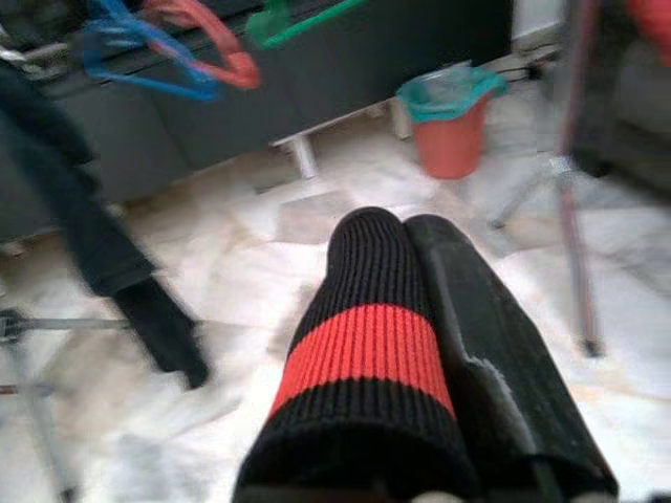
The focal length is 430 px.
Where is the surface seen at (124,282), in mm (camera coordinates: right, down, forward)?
(-312, 51, 625)

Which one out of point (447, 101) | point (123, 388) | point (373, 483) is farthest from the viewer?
point (447, 101)

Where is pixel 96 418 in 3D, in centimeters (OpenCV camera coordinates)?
(-54.7, 39.0, 96.7)

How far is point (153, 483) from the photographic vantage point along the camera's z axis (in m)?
0.84

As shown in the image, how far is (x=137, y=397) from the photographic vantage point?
984mm

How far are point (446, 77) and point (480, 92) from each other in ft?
0.33

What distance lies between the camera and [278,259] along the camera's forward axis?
1231 mm

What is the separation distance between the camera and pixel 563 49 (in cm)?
63.6

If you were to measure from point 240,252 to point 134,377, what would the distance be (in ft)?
1.47

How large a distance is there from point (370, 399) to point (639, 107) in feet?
3.58

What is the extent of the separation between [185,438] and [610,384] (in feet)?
2.76

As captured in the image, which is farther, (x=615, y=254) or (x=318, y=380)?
(x=615, y=254)

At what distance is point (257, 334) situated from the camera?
3.416 feet

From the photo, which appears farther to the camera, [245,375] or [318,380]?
[245,375]

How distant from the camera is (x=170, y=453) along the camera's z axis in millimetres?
872

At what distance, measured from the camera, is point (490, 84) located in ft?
3.79

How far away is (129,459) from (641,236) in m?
1.25

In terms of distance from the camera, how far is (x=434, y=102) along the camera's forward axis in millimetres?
1184

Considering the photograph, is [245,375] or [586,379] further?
[245,375]

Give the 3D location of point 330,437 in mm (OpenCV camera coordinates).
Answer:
(-1, 31, 70)

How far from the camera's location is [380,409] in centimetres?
7.1

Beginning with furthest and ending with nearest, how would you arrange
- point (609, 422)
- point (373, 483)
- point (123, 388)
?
point (123, 388) → point (609, 422) → point (373, 483)

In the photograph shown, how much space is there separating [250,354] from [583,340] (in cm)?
71.1
